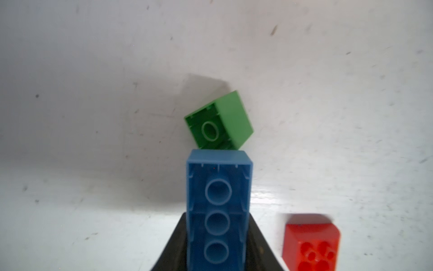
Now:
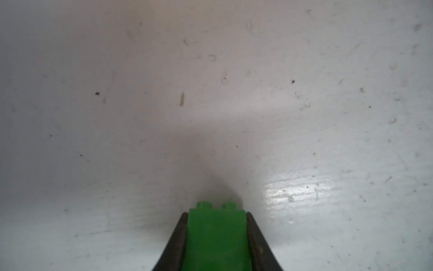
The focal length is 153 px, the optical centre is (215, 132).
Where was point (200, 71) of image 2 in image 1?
[294, 15]
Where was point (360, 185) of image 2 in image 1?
[364, 139]
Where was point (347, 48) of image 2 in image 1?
[384, 45]
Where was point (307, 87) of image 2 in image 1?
[356, 59]
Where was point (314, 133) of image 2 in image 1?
[350, 93]
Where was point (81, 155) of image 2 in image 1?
[172, 38]
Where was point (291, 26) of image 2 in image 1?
[359, 14]
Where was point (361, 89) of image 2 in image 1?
[383, 75]
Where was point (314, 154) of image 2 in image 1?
[345, 107]
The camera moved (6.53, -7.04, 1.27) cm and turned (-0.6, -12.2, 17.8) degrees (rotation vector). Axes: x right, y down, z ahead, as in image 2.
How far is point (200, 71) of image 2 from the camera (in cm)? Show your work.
Match in image 1: (294, 15)
Lens distortion: small, but non-square pixels can throw off triangulation
Estimated depth ≈ 9.2 cm
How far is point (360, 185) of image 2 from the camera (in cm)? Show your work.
Match in image 1: (364, 139)
Lens distortion: small
With the camera's turn undone = (364, 139) rotated by (0.6, 12.2, -17.8) degrees = (438, 74)
Shift in y = 74 - 185 = -111 px
Pixels from centre = 74 - 132 = -58 px
Depth = (focal length · move down - pixels from centre · move ahead) / shift = (153 · (-7.04) - (-58) · 1.27) / (-111) = (-1077.12 - (-73.66)) / (-111) = -1003.46 / (-111) = 9.0 cm
